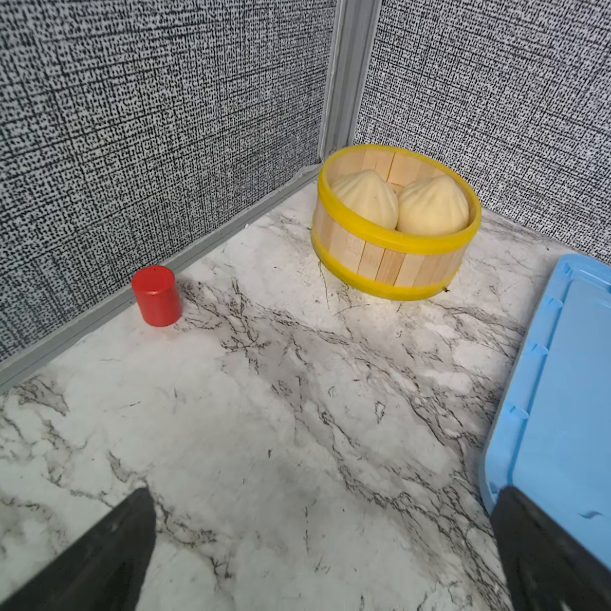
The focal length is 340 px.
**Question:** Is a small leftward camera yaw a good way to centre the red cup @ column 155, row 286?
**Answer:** Yes.

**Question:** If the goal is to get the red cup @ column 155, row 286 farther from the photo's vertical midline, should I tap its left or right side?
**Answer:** Right.

